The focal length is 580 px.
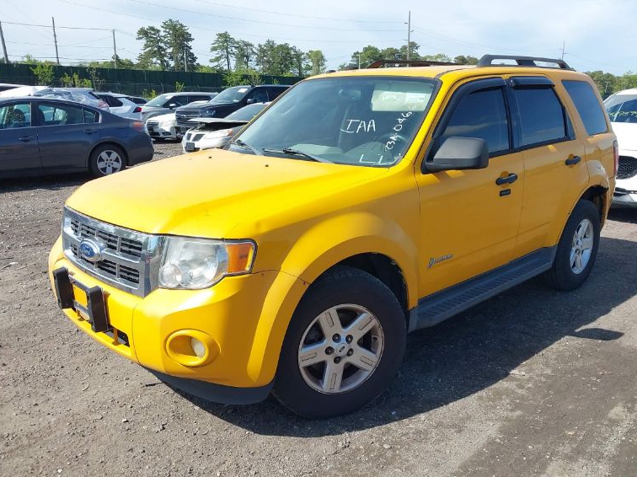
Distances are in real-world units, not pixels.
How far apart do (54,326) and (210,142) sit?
6.84 meters

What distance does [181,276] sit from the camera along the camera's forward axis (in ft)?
8.90

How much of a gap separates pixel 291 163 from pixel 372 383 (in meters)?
1.40

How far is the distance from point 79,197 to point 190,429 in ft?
4.85

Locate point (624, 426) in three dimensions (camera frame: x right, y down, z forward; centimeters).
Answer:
(165, 101, 308)

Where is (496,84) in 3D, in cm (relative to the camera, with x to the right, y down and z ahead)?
(127, -109, 412)

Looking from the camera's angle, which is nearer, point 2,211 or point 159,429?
point 159,429

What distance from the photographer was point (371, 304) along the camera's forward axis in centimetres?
309

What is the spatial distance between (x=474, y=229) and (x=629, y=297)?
220cm

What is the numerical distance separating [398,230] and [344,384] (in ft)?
2.96

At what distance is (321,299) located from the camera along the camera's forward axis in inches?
113

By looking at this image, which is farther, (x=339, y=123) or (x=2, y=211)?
(x=2, y=211)

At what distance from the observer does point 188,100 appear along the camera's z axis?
21663mm

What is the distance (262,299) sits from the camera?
2686 mm

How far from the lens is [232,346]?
2.66 metres

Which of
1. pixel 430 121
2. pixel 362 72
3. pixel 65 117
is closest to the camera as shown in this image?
pixel 430 121

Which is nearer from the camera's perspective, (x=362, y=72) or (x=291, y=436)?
(x=291, y=436)

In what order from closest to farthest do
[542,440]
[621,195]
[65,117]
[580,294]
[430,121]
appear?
[542,440], [430,121], [580,294], [621,195], [65,117]

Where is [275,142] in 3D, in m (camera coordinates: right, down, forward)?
(-0.29, -0.66, 4.01)

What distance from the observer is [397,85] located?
12.8 ft

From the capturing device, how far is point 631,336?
4231 millimetres

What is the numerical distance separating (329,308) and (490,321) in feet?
6.79

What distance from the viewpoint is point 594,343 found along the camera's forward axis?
414 centimetres
